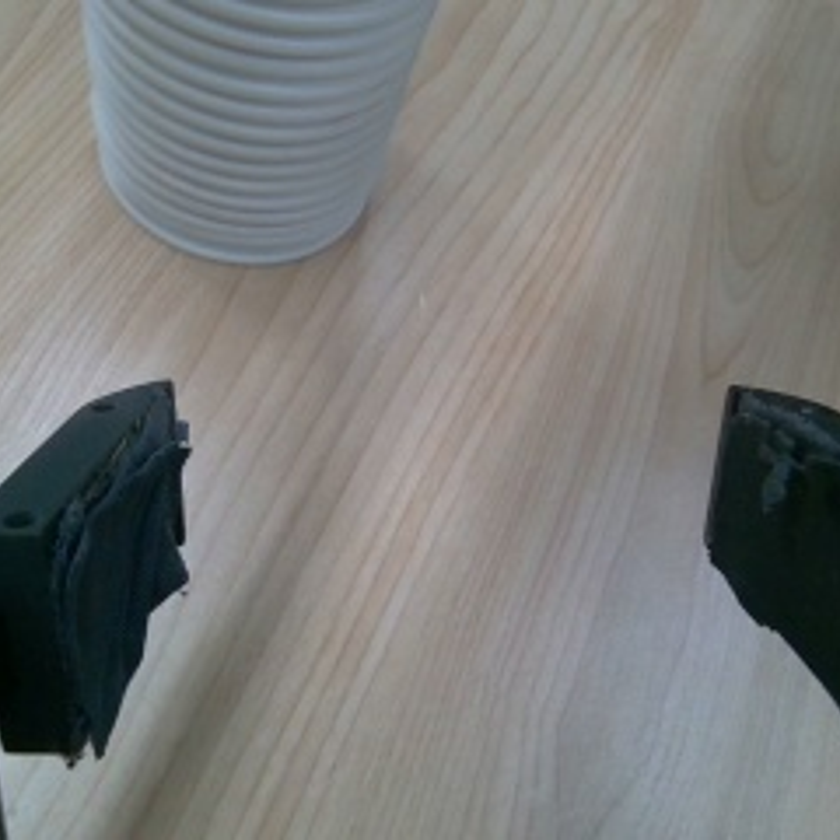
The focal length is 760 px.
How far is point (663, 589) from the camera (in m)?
0.18
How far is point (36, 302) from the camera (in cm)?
17.5
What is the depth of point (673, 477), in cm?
19.4
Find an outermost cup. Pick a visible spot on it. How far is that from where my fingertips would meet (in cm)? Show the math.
Where the fingertips would meet: pixel (439, 463), depth ≈ 11.2 cm
Outermost cup: pixel (250, 89), depth ≈ 14.1 cm
Ahead = object depth − fingertip depth = 14.1 − 11.2 = 2.9 cm
Right of the fingertips ≈ -3.2 cm
Down from the fingertips ≈ -6.8 cm
Total distance = √(ahead² + right² + down²) = √(2.9² + (-3.2)² + (-6.8)²) = 8.1 cm
